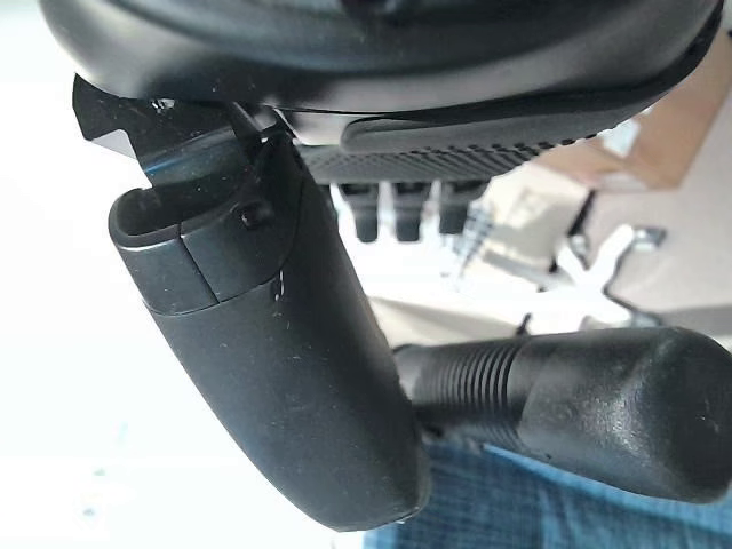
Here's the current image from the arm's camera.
what depth is the spot at [212, 378] at
In cm, please.
6.3 centimetres.
Quick one: the spot at [646, 359] or the spot at [232, 269], which is farther out from the camera?
The spot at [646, 359].
the camera and the spot at [302, 114] more than 14 centimetres apart? True or false?
False.
between the spot at [694, 423] and the spot at [428, 165] which is further from camera
The spot at [694, 423].
